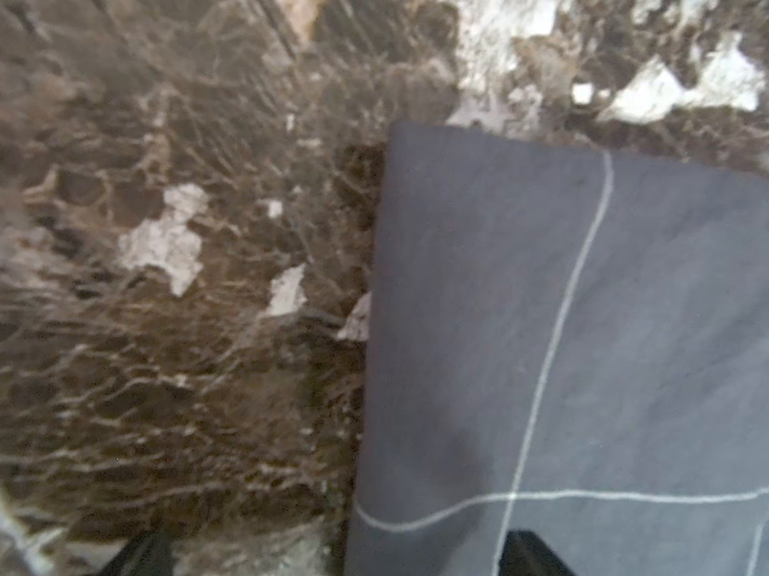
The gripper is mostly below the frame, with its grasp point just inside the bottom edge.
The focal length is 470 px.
The dark grey pillowcase lies roughly 4.4 inches from the fingertips.
